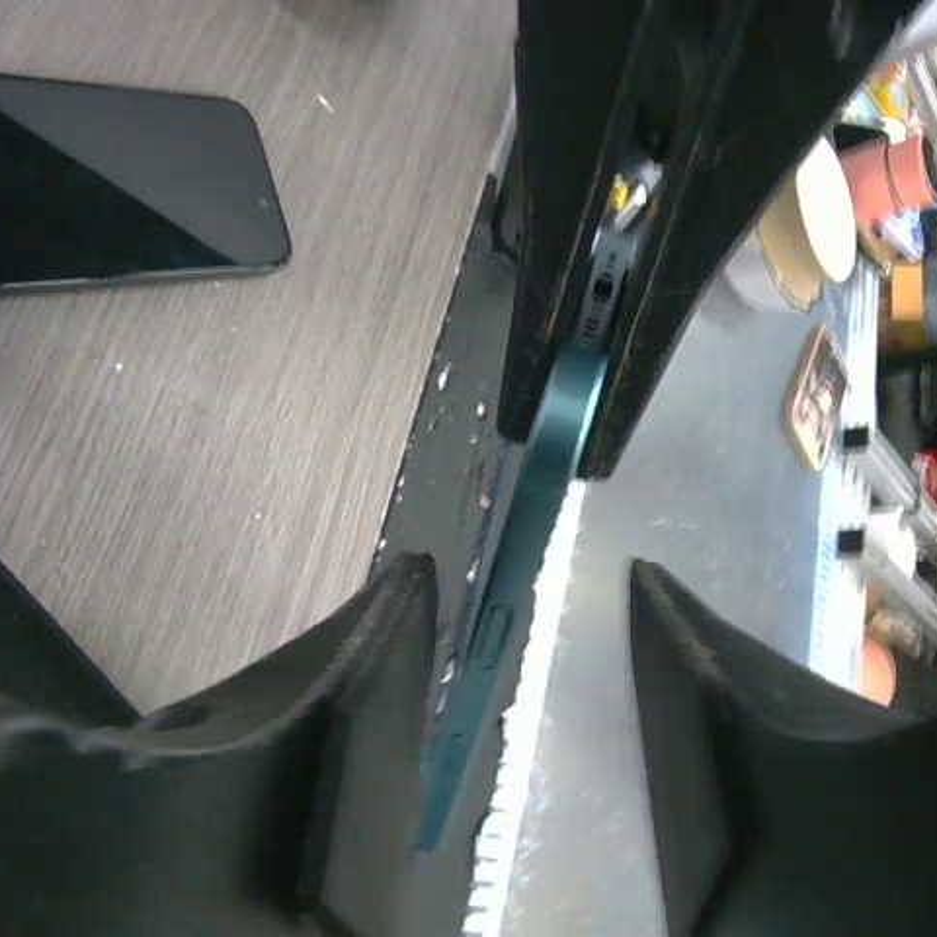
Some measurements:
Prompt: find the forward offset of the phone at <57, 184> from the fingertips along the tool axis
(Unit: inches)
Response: 6 in ahead.

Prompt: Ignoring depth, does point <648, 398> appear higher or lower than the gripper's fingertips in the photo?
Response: Point <648, 398> is higher in the photo.

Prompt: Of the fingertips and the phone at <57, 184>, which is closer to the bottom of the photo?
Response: The fingertips are closer to the bottom edge than the phone at <57, 184>.

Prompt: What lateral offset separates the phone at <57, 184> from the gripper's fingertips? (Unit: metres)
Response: 0.16 m to the left or so.

